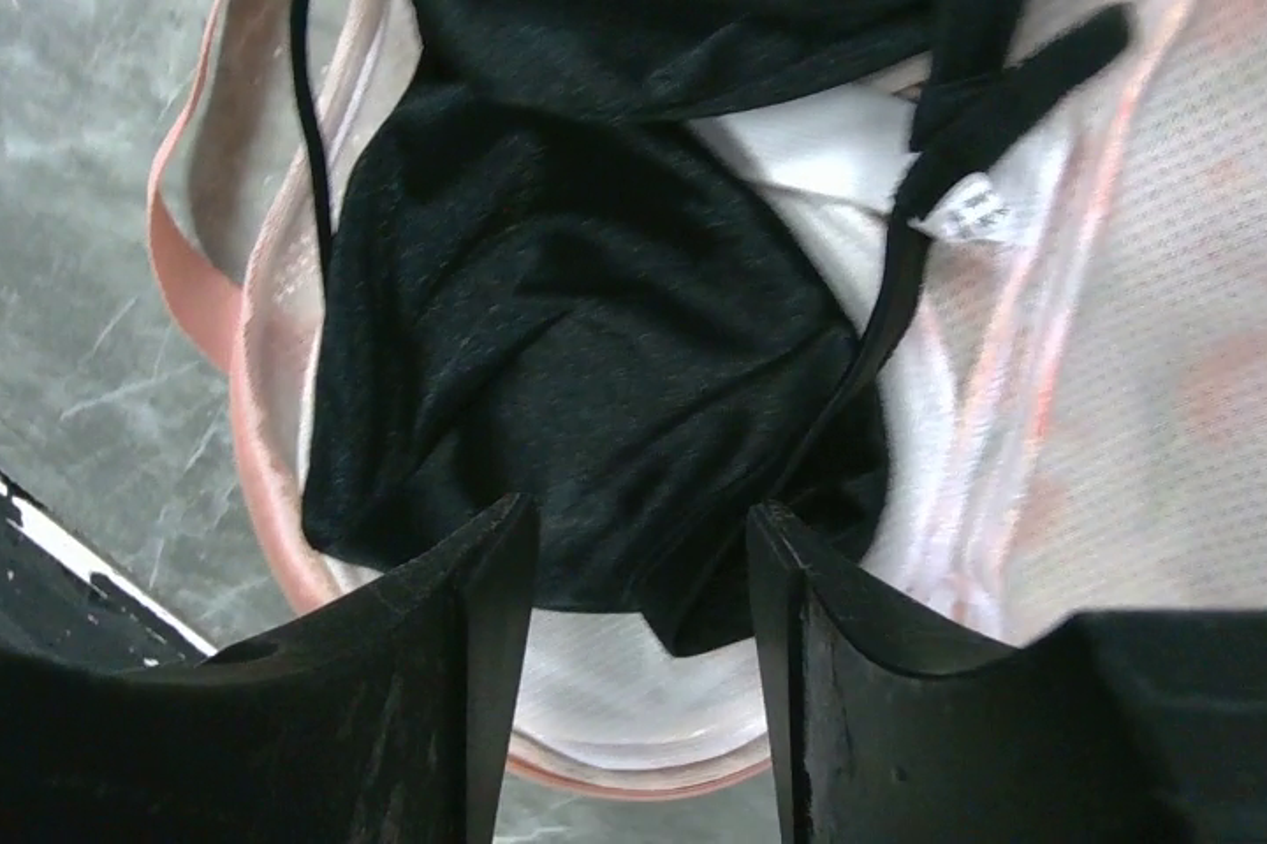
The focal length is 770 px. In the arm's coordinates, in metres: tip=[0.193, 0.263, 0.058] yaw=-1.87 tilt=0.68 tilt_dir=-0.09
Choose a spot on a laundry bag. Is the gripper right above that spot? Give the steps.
Laundry bag: pixel (1070, 422)
Where the gripper would land: (662, 483)
Offset right in the image ≈ 0.093 m
Offset up in the image ≈ 0.010 m
Image right, in the arm's axes = (cos(yaw), sin(yaw)) = (cos(-1.87), sin(-1.87)) = (-0.295, -0.956)
Image up, in the arm's axes = (-sin(yaw), cos(yaw)) = (0.956, -0.295)
Move = offset right × image right + offset up × image up = 0.093 × (-0.295, -0.956) + 0.010 × (0.956, -0.295) = (-0.018, -0.092) m
Target = tip + move = (0.193, 0.263) + (-0.018, -0.092) = (0.175, 0.171) m
Length of the move = √((-0.018)² + (-0.092)²) = 0.094 m
Lined up (within 0.02 m)? 0.094 ≥ 0.02, so no
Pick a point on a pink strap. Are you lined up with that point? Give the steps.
Pink strap: pixel (205, 298)
Where the gripper would land: (662, 483)
Offset right in the image ≈ -0.131 m
Offset up in the image ≈ 0.039 m
Image right, in the arm's axes = (cos(yaw), sin(yaw)) = (cos(-1.87), sin(-1.87)) = (-0.295, -0.956)
Image up, in the arm's axes = (-sin(yaw), cos(yaw)) = (0.956, -0.295)
Move = offset right × image right + offset up × image up = -0.131 × (-0.295, -0.956) + 0.039 × (0.956, -0.295) = (0.076, 0.114) m
Target = tip + move = (0.193, 0.263) + (0.076, 0.114) = (0.269, 0.377) m
Length of the move = √(0.076² + 0.114²) = 0.137 m
Lined up (within 0.02 m)? 0.137 ≥ 0.02, so no
